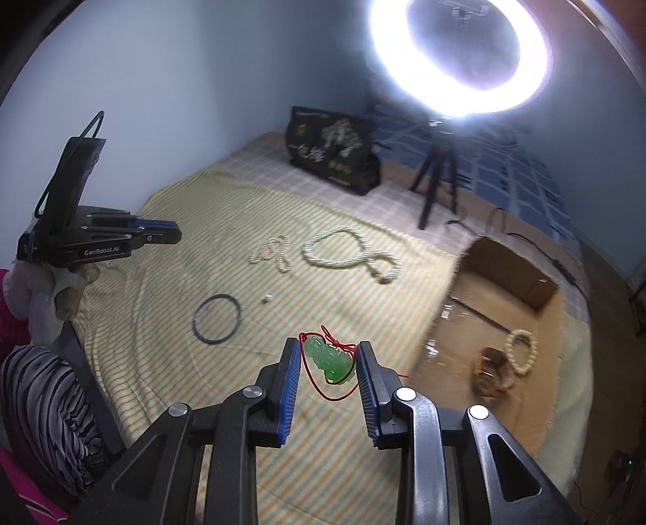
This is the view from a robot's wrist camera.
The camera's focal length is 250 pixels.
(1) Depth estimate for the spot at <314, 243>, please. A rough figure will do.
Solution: 38 cm
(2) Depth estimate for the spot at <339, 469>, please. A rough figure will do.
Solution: 19 cm
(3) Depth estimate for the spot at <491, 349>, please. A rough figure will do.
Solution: 24 cm
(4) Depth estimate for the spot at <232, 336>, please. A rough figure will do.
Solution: 28 cm
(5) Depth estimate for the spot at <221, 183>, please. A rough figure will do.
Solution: 50 cm
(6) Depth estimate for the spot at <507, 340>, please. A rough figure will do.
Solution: 26 cm
